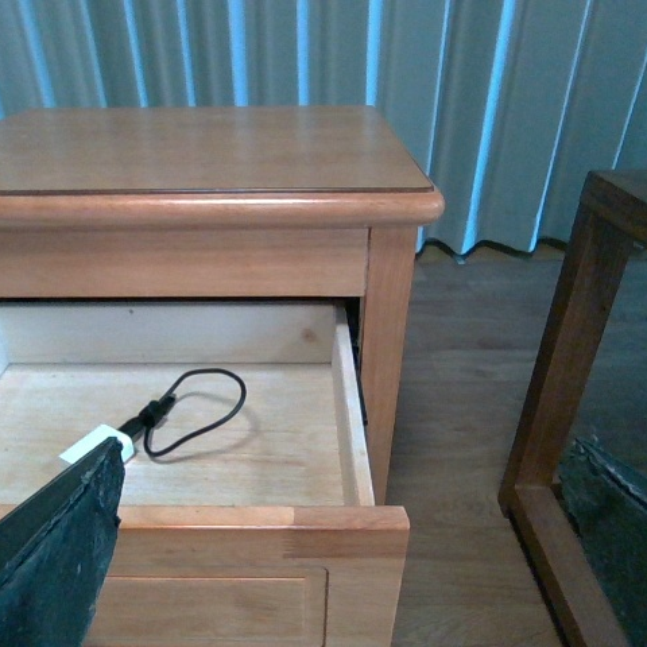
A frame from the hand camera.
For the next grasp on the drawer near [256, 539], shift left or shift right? Left
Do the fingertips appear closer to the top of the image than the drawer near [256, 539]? Yes
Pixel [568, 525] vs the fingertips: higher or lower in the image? Lower
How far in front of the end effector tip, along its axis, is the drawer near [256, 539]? 3.8 in
